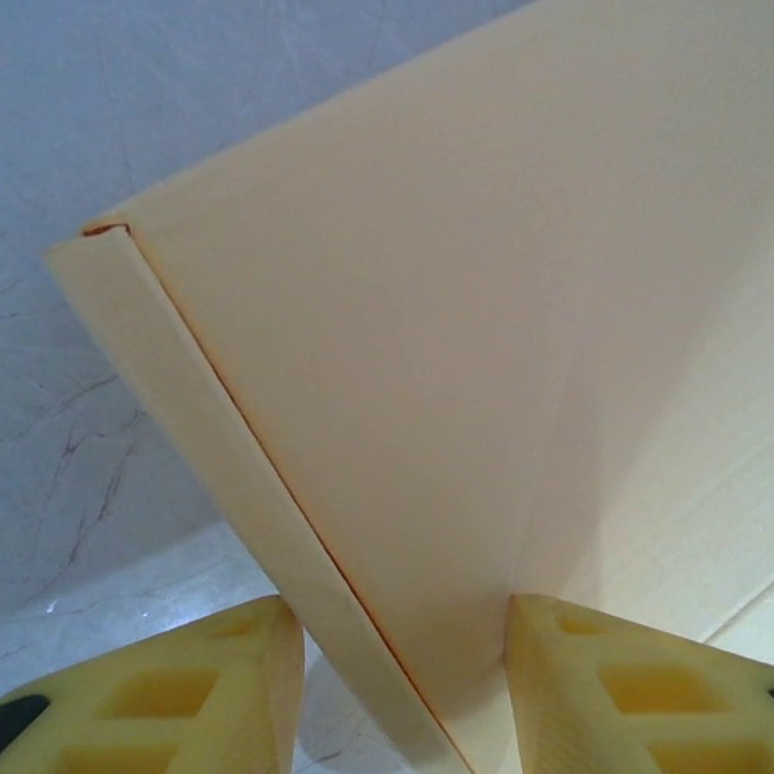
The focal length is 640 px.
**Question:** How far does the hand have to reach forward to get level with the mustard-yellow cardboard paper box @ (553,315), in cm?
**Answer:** Roughly 1.4 cm.

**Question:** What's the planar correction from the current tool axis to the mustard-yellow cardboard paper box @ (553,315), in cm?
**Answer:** Right by 2.0 cm, up by 4.3 cm.

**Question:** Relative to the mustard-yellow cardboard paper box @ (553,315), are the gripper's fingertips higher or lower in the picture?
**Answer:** Lower.

